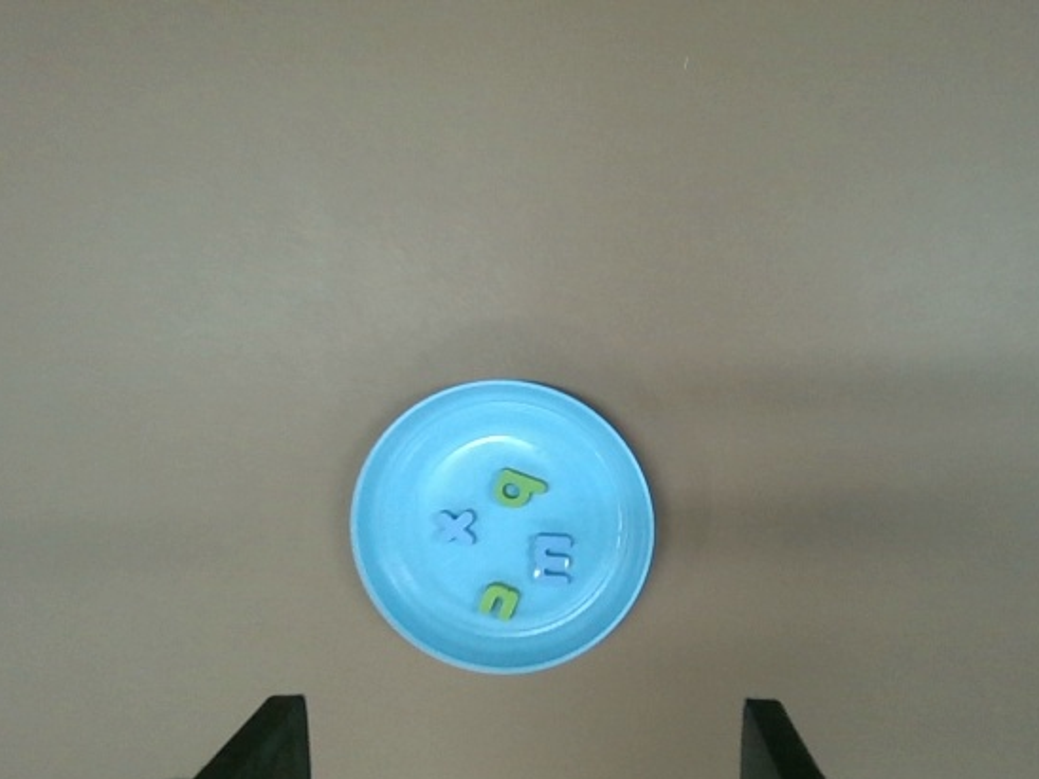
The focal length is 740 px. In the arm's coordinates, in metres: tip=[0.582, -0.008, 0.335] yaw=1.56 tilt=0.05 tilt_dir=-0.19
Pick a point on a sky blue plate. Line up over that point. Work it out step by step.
Sky blue plate: at (393, 567)
Spot straight below the gripper: (560, 486)
Offset right in the image ≈ -0.115 m
Offset up in the image ≈ -0.054 m
Image right, in the arm's axes = (cos(yaw), sin(yaw)) = (cos(1.56), sin(1.56)) = (0.011, 1.000)
Image up, in the arm's axes = (-sin(yaw), cos(yaw)) = (-1.000, 0.011)
Move = offset right × image right + offset up × image up = -0.115 × (0.011, 1.000) + (-0.054) × (-1.000, 0.011) = (0.053, -0.116) m
Target = tip + move = (0.582, -0.008) + (0.053, -0.116) = (0.635, -0.124) m
Length of the move = √(0.053² + (-0.116)²) = 0.128 m
Lined up before the move (within 0.02 m)? 0.128 ≥ 0.02, so no
